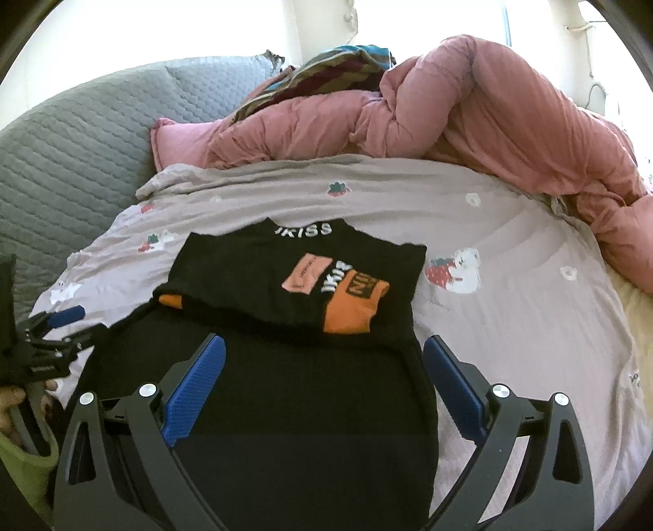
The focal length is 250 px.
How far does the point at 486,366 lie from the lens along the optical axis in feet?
0.658

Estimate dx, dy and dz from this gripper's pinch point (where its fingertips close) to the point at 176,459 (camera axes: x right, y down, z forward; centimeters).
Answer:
(-3.9, 1.3, -8.7)

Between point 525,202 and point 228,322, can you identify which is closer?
point 228,322

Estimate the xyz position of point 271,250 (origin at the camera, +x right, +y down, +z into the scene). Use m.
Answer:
(-0.082, -0.028, 0.381)

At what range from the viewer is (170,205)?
23.73 inches

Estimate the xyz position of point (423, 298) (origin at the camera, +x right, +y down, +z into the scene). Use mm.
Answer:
(121, 36, 289)

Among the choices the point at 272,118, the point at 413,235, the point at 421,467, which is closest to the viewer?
the point at 421,467

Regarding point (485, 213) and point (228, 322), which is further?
point (485, 213)

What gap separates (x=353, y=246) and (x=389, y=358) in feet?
0.613

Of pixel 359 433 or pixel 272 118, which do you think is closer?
pixel 359 433

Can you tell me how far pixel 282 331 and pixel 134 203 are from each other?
2.782 ft

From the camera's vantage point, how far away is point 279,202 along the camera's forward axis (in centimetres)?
49.6

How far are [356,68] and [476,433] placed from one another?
2.495ft

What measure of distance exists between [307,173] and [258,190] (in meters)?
0.127

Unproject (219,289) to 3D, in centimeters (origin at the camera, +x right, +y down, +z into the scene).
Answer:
(-13.4, 2.6, 30.2)

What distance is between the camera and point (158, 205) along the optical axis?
2.048 feet

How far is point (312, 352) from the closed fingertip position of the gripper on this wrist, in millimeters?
121

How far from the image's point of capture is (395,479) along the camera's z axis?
0.130 metres

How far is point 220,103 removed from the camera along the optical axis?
1021 millimetres

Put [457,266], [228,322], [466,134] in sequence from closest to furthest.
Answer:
[228,322] → [457,266] → [466,134]

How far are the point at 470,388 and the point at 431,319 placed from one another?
206 mm

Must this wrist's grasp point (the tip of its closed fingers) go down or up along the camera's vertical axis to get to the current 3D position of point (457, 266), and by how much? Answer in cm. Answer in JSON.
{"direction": "up", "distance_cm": 4.1}

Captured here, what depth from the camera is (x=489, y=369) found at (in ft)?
0.646

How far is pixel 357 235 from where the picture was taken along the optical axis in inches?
15.23

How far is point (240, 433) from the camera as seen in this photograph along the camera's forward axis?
17.3 cm

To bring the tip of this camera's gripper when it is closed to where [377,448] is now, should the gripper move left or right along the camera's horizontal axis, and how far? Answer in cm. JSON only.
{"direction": "right", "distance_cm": 3.9}

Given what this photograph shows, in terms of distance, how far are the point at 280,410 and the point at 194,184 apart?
2.321 ft
